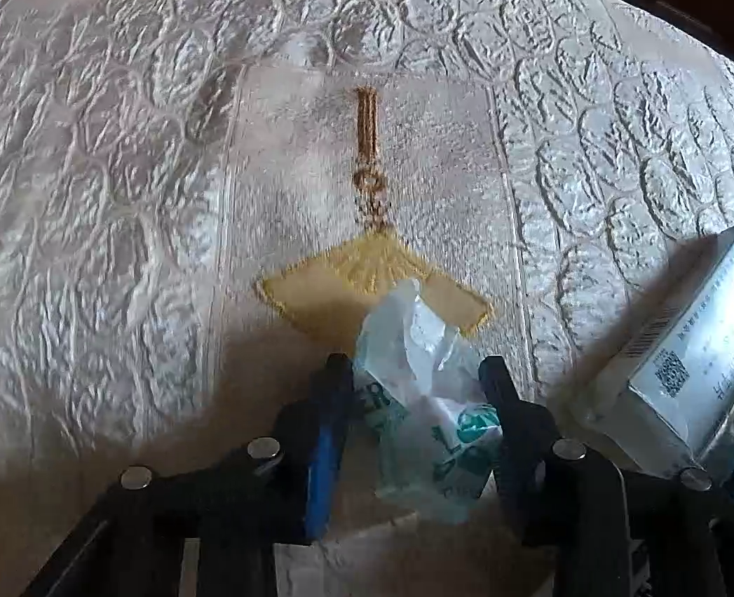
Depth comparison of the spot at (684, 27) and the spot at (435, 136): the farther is the spot at (684, 27).
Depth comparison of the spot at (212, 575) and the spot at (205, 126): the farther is the spot at (205, 126).
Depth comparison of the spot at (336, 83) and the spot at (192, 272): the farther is the spot at (336, 83).
